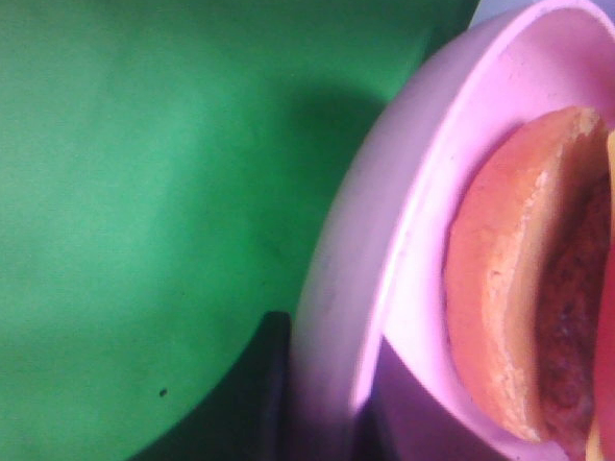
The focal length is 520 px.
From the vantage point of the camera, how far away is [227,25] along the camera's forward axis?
180 millimetres

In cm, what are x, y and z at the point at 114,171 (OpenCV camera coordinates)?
(-6.1, -1.9, 16.5)

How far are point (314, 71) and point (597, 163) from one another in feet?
0.351

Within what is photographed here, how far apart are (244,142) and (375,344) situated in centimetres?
12.5

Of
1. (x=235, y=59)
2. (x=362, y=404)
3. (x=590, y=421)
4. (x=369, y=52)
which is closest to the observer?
(x=362, y=404)

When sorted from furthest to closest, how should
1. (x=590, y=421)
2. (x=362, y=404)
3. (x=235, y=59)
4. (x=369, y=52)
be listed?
(x=369, y=52) > (x=235, y=59) > (x=590, y=421) > (x=362, y=404)

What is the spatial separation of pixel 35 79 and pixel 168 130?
41 mm

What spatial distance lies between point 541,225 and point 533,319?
2.7 centimetres

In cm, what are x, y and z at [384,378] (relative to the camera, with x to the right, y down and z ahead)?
(1.3, 2.5, 9.0)

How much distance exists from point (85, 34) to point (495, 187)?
0.128m

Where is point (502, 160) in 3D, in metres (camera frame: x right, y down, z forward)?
(0.060, -0.021, 0.158)

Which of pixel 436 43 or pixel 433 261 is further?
pixel 436 43

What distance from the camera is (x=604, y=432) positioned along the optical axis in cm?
13.7

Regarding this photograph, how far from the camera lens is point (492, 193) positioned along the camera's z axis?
0.506 ft

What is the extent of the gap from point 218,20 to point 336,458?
147 mm

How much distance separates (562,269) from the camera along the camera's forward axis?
5.92 inches

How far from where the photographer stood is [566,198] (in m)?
0.152

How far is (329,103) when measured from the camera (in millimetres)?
215

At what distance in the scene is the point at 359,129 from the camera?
228 millimetres

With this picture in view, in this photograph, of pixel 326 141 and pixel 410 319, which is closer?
pixel 410 319

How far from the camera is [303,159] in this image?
8.39 inches

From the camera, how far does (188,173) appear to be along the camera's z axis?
182 mm

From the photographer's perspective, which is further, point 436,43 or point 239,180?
point 436,43
